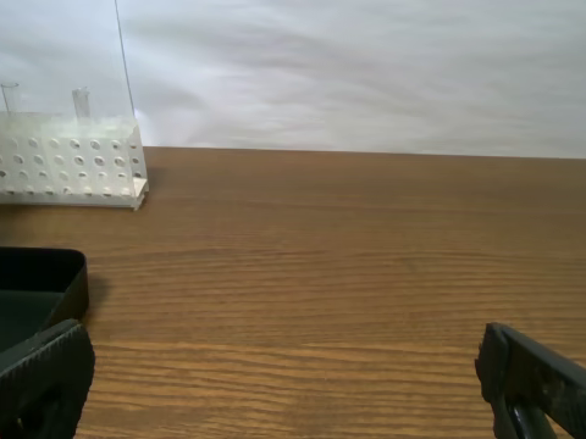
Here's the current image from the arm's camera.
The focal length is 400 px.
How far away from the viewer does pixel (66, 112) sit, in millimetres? 590 mm
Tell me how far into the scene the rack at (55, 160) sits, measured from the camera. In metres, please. 0.437 m
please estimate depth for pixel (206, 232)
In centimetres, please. 43.3 cm
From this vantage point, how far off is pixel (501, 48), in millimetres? 555 mm
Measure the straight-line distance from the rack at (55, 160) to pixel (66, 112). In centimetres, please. 19.5 cm
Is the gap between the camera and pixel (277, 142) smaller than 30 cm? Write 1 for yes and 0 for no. 0
